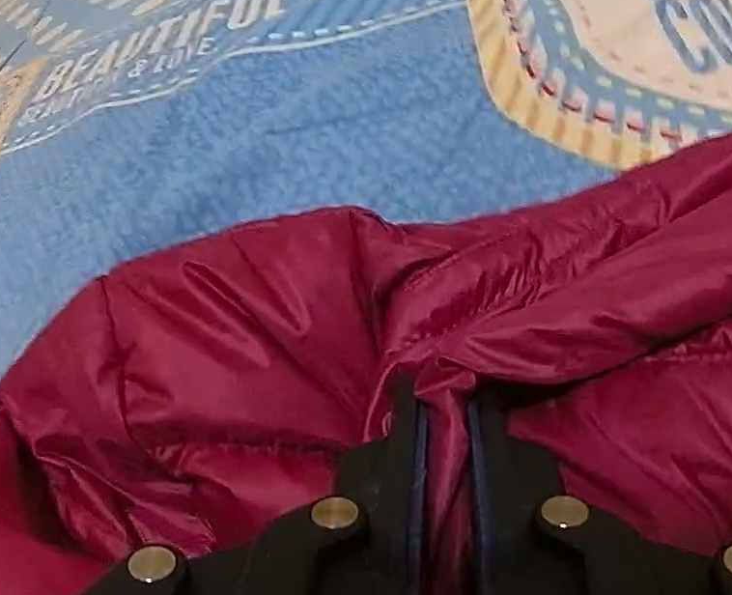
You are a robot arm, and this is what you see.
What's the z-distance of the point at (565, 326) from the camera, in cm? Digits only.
10.6
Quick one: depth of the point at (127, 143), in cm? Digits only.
24.4
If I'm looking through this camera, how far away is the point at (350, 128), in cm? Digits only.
21.1
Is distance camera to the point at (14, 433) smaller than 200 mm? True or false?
true
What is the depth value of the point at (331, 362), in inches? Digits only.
4.7
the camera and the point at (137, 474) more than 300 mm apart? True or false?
false
